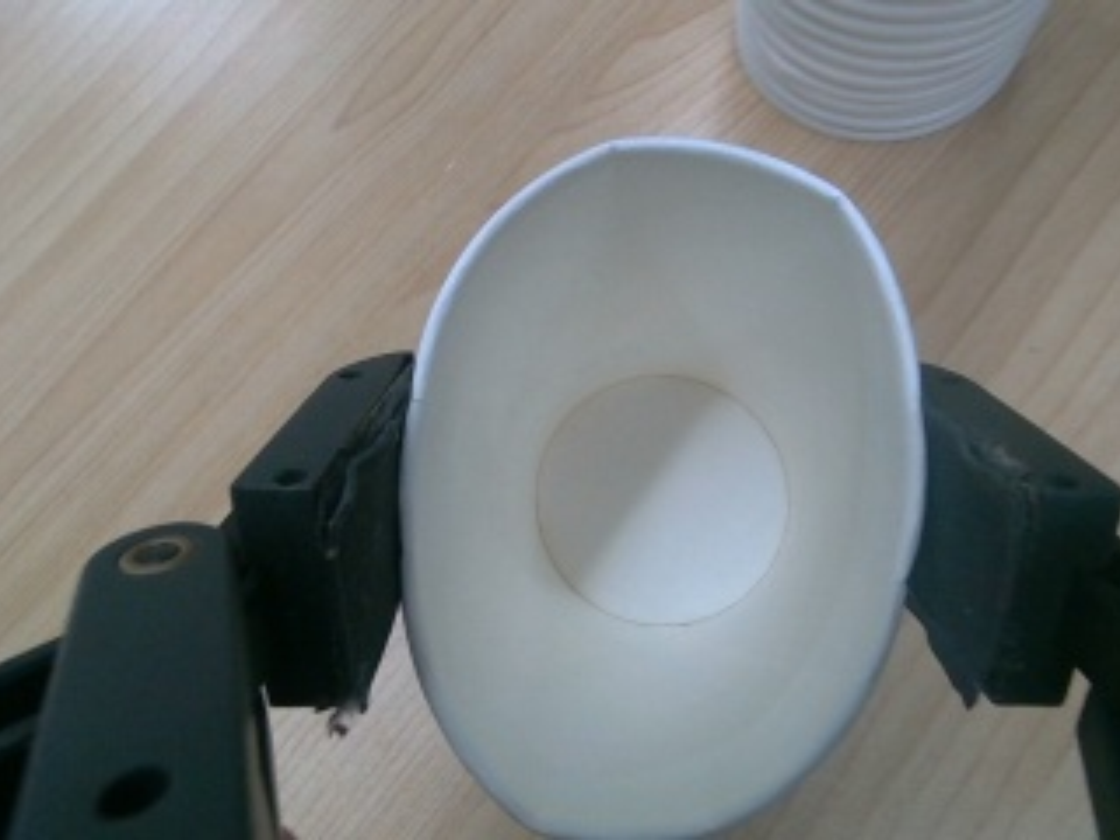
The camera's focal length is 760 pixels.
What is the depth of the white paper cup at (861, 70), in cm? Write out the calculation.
Physical size: about 6.1 cm
Edges: (747, 70), (1009, 70)
Size in the image = 1009 - 747 = 262 px
Distance from the camera = focal length * physical size / size in the image = 760 * 6.1 / 262 = 17.7 cm
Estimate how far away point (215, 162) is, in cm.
22.0
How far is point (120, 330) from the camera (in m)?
0.212
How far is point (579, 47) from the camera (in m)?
0.211
